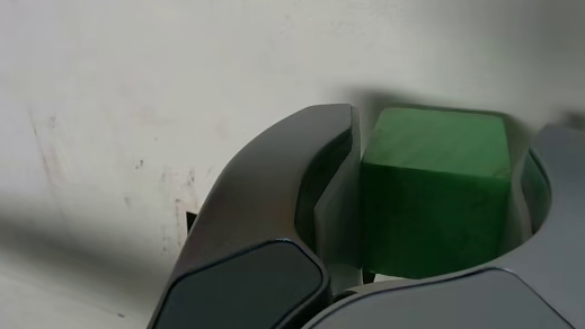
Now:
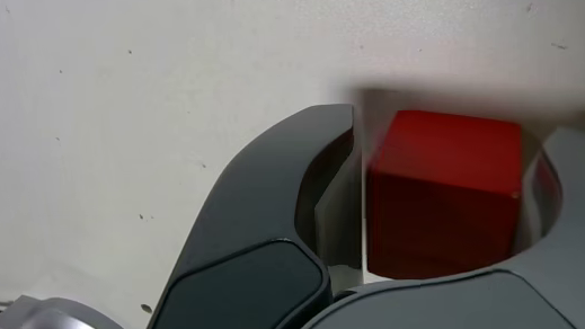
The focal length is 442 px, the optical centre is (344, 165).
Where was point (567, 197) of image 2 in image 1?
on the gripper
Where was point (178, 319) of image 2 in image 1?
on the gripper
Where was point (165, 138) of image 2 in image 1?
out of view
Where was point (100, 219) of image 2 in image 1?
out of view
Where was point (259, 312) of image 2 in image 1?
on the gripper
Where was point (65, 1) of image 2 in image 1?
out of view
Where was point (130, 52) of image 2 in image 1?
out of view
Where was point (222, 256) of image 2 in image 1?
on the gripper
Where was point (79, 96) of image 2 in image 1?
out of view
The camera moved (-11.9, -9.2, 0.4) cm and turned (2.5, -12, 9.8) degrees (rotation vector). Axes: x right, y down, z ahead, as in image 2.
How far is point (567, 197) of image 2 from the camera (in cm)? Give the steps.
In image 1: it moves with the camera, so can't triangulate
Depth by eye ≈ 7.7 cm
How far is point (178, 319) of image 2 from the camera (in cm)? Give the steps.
In image 1: it moves with the camera, so can't triangulate
Depth by eye ≈ 6.6 cm
